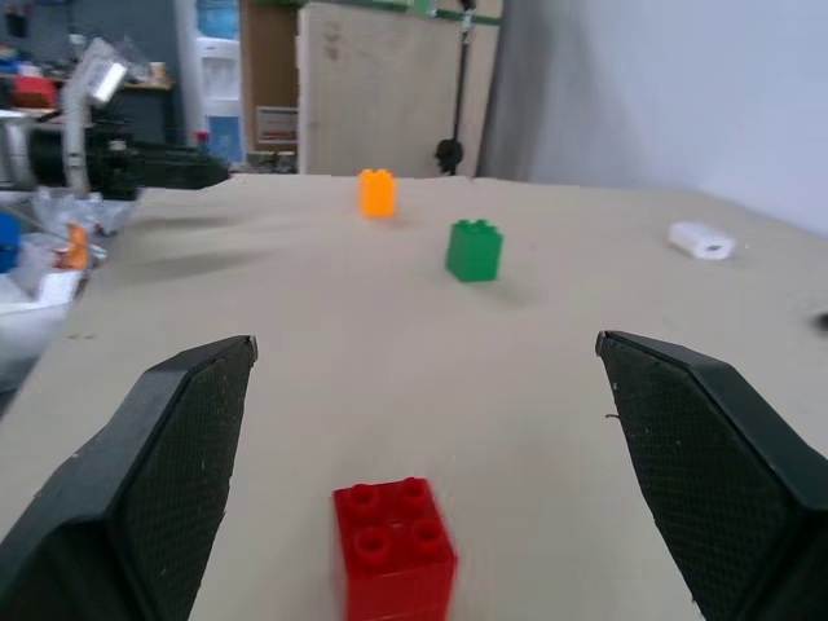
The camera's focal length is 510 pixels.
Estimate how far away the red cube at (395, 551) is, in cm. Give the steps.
Real size ≈ 3.0 cm
Endpoints: (343, 557), (451, 546)
Apparent size = √((451 − 343)² + (557 − 546)²) = 109 px
Distance = focal length × real size / apparent size = 510 × 3.0 / 109 = 14.0 cm
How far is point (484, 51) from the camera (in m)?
1.127
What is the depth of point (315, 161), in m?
1.175
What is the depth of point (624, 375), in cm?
9.3
